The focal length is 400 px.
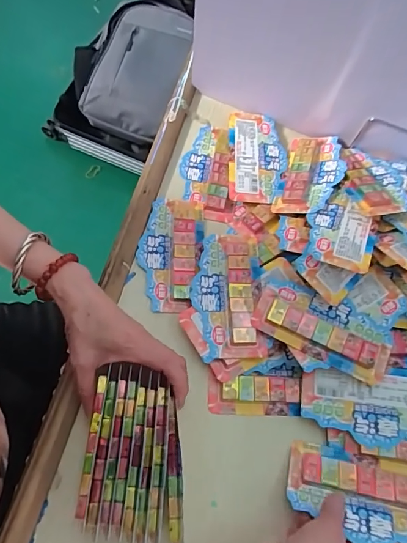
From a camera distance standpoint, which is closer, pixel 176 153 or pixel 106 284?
pixel 106 284

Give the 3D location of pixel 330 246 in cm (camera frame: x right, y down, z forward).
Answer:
(13.9, -2.7, 43.4)

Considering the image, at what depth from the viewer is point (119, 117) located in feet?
3.79

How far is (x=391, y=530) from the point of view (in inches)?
14.03

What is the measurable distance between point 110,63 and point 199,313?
104.0 centimetres

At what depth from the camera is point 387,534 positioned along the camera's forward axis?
0.35 m

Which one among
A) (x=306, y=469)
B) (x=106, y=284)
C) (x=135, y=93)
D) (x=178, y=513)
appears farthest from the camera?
(x=135, y=93)

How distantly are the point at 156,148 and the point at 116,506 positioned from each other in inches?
16.34

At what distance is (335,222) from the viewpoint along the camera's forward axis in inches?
18.00

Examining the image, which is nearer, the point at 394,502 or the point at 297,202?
the point at 394,502

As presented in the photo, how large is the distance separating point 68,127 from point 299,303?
0.98m

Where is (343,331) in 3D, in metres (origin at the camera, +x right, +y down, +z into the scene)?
(0.148, 0.064, 0.418)

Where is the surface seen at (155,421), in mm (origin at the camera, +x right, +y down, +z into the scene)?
(-45, 141, 374)

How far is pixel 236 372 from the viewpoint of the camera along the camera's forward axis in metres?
0.43

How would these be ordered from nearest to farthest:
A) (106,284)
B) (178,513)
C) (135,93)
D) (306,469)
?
(178,513) → (306,469) → (106,284) → (135,93)

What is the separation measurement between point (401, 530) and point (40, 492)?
13.03 inches

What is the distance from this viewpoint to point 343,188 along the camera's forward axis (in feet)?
1.58

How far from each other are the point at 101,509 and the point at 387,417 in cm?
28.8

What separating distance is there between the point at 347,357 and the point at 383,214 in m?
0.17

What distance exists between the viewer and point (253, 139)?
1.773 feet

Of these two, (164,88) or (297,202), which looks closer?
(297,202)

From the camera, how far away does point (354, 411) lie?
40.8cm

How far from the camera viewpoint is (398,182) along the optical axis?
48.2 cm
